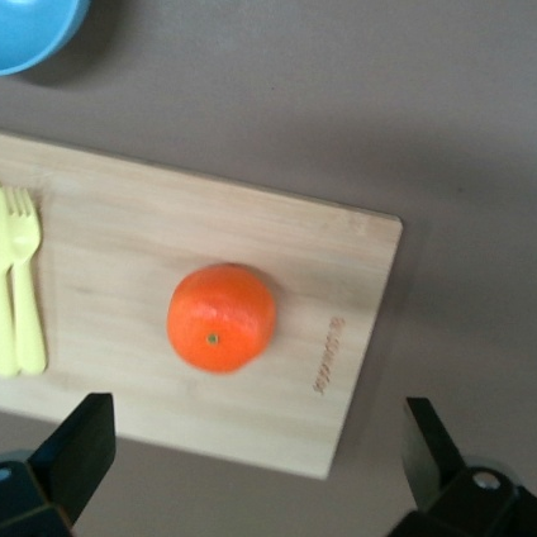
(1) The cutting board @ (129, 226): still ahead of the fingertips after they advance 34 centimetres in the direction they face? Yes or no?
Solution: No
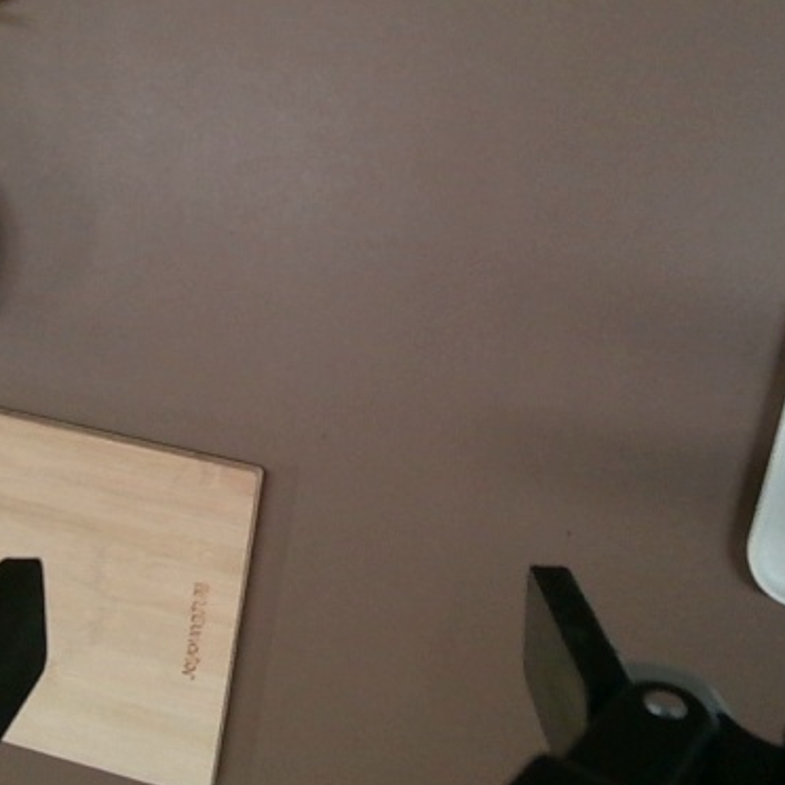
(2) The cutting board @ (136, 526): still ahead of the fingertips after they advance 80 centimetres in the direction they face? Yes or no?
Solution: No
